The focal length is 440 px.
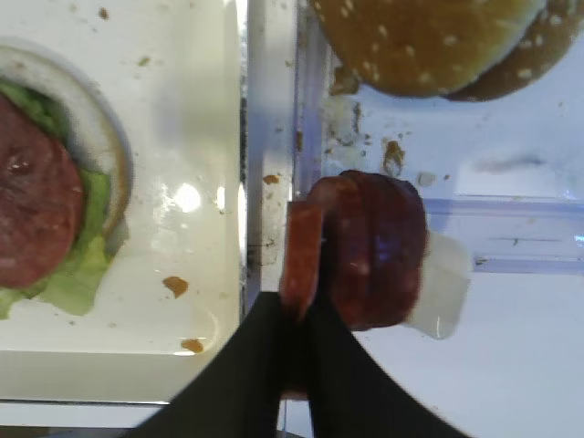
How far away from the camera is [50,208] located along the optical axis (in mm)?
166

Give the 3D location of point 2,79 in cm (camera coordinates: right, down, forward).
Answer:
(-10.5, -4.5, 16.2)

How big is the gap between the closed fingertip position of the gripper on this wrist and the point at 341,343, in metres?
0.031

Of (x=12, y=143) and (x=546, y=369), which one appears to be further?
(x=546, y=369)

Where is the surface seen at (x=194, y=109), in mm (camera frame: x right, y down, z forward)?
(-41, -40, 185)

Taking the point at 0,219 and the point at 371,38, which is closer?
the point at 371,38

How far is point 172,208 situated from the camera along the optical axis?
19.9cm

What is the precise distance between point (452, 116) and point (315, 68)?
63 mm

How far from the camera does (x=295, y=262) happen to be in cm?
9.9

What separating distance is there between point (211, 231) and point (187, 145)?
0.132 ft

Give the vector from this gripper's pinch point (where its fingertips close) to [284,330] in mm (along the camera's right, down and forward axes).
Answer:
(-2, -4, -16)

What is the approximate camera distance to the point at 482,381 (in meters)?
0.238

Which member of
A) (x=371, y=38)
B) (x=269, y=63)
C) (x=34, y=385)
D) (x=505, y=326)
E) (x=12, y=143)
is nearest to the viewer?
(x=371, y=38)

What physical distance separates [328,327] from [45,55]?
156 millimetres

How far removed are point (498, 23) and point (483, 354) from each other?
0.611ft

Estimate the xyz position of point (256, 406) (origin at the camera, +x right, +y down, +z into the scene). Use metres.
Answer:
(-0.006, 0.031, 0.070)

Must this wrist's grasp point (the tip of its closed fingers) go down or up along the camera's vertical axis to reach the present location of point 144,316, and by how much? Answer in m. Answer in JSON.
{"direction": "down", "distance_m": 0.021}

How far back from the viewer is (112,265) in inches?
8.14

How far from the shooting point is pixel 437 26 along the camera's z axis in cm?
10.4

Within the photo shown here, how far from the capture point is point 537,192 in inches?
8.10

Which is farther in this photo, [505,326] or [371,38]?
[505,326]

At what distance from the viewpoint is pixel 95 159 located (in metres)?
0.175

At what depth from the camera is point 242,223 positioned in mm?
180

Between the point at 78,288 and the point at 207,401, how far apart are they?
0.495 ft

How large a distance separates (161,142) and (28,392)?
0.424ft

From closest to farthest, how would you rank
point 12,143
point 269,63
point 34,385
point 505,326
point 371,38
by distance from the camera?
point 371,38
point 12,143
point 269,63
point 34,385
point 505,326

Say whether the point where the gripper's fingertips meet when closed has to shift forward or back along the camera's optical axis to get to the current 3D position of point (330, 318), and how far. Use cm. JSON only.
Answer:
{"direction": "back", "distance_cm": 1.9}
